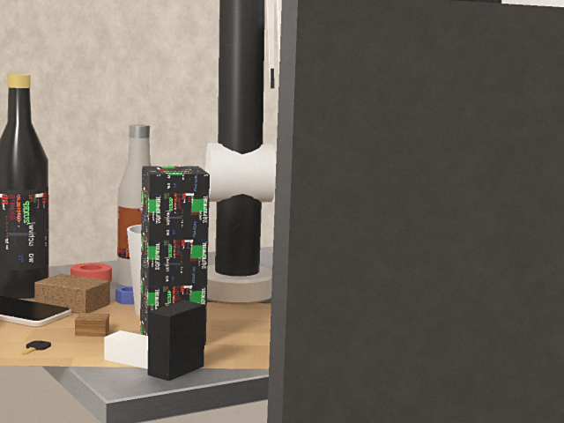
deeper of the box at (174, 238) and pixel (106, 176):
pixel (106, 176)
measured depth of the block at (127, 349):
112.0 centimeters
the nut at (124, 295) distance from lens:
136.2 centimeters
est. distance the block at (127, 349) to the box at (174, 238):
13.9 centimeters
depth reading for pixel (62, 262):
458.3 centimeters
